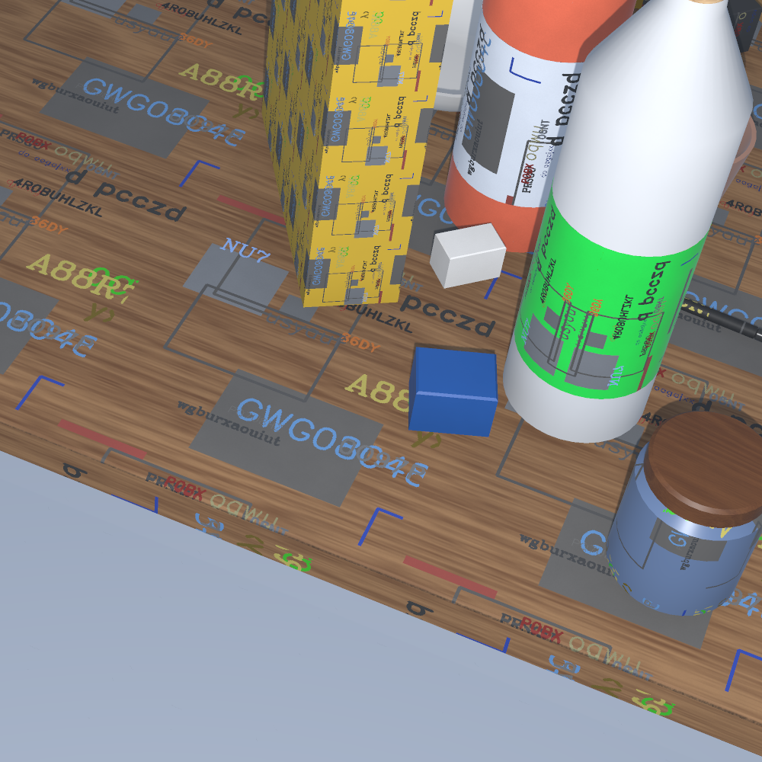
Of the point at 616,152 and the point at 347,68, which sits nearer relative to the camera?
the point at 616,152

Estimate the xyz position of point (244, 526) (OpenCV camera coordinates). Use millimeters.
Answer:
(-75, 81, 973)

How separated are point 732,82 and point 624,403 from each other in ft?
0.731

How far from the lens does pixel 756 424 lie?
105.8 centimetres

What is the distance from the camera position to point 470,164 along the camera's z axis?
109.9cm

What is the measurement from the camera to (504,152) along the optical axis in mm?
1073

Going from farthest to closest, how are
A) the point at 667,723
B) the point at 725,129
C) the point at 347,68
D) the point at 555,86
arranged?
the point at 667,723
the point at 555,86
the point at 347,68
the point at 725,129

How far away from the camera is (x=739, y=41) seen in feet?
4.226

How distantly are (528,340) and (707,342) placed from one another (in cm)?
15.4

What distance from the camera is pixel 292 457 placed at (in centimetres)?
99.9

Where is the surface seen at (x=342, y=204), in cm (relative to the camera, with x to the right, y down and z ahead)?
(-2.2, -10.2, 101.5)

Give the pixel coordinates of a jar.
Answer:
(689, 514)

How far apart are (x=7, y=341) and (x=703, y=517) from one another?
41.8 centimetres

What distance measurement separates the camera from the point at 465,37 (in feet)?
4.150

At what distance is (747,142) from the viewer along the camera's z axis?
3.672ft

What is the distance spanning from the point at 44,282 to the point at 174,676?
2.688 ft

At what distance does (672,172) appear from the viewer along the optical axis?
2.861ft

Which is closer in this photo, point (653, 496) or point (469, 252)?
point (653, 496)
